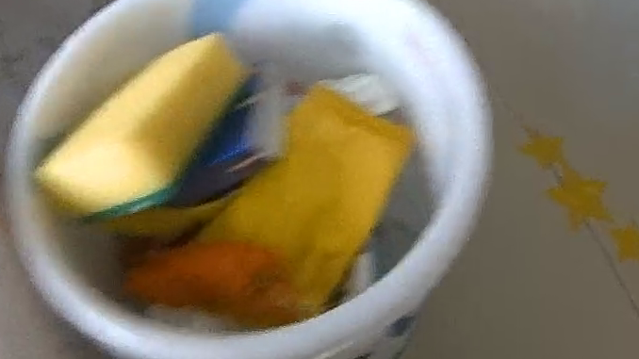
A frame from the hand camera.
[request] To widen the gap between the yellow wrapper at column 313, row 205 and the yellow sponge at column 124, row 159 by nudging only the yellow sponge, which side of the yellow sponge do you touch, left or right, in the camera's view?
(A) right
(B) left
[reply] A
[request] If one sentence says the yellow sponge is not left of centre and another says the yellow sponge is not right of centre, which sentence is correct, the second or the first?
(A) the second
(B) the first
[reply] A
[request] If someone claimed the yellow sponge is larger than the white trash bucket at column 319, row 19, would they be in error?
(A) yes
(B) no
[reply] A
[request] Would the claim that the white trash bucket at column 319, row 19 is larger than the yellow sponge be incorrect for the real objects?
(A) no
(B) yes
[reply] A
